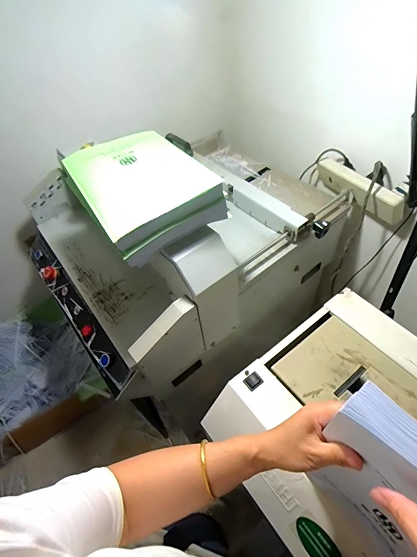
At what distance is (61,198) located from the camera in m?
0.98

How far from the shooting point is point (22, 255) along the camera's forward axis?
1363 mm

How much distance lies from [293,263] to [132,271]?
0.44 m

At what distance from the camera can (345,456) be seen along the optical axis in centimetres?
31.1

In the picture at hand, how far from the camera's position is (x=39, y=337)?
4.630 feet

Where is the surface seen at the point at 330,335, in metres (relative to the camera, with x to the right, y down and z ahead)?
(0.243, 0.114, 0.613)

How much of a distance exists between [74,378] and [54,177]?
2.988ft

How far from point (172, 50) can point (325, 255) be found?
73.6cm

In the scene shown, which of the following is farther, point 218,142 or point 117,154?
point 218,142

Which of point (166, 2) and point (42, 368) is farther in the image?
point (42, 368)

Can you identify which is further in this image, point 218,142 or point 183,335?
point 218,142

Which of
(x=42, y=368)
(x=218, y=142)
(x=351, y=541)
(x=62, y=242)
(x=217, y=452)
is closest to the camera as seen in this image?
(x=217, y=452)

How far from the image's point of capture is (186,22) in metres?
0.76

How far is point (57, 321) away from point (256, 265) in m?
1.08

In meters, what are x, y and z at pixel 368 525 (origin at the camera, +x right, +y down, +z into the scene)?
(0.216, 0.333, 0.413)

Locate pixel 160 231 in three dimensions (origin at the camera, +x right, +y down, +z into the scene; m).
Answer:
(-0.081, -0.079, 0.519)

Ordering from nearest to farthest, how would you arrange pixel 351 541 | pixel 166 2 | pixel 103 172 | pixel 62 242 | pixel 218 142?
pixel 351 541 < pixel 103 172 < pixel 166 2 < pixel 62 242 < pixel 218 142

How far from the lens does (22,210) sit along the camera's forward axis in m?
1.15

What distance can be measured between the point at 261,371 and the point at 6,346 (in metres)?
1.23

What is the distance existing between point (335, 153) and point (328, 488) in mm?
868

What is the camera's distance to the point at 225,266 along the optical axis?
58.3 centimetres

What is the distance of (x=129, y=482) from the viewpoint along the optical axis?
35.8 cm

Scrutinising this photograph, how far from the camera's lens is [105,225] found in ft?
2.19
